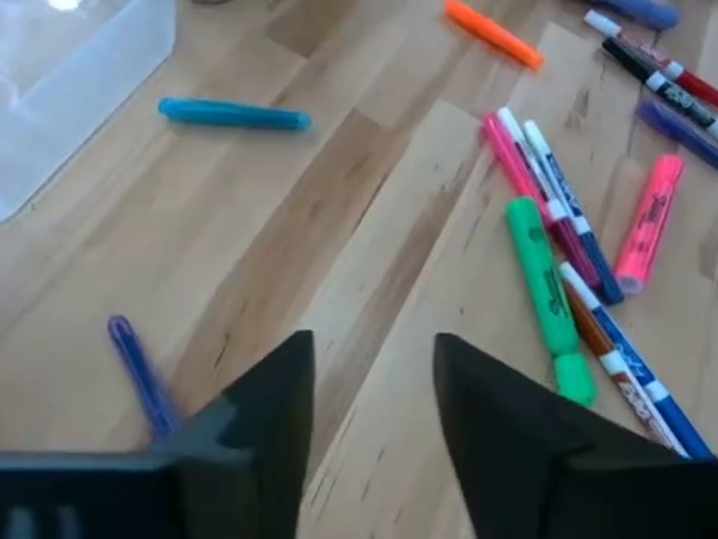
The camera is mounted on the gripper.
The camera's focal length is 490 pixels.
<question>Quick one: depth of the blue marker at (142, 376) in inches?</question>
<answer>8.4 inches</answer>
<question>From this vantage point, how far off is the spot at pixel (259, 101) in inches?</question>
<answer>11.9 inches</answer>
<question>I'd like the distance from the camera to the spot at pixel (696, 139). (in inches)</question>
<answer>14.7 inches</answer>
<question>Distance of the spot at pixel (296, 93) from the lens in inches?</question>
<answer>12.2 inches</answer>
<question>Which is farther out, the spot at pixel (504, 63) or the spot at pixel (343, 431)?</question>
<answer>the spot at pixel (504, 63)</answer>
